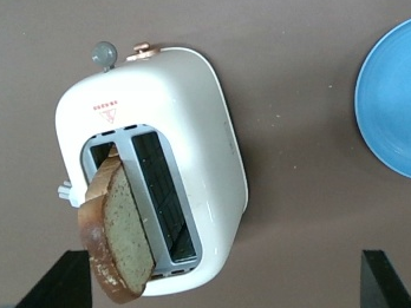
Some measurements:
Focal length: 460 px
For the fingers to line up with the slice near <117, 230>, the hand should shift 4 inches to the left.
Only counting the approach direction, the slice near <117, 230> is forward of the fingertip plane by 8 inches.
